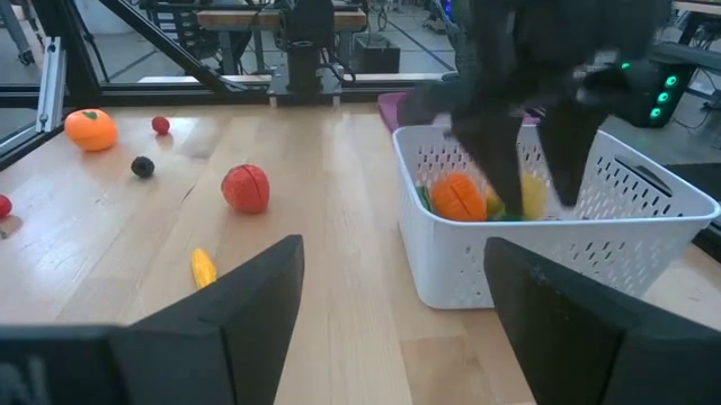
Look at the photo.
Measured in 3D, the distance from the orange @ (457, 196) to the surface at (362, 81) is 45 centimetres.
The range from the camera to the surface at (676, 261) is 32 centimetres.
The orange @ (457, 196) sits 31 centimetres from the camera.
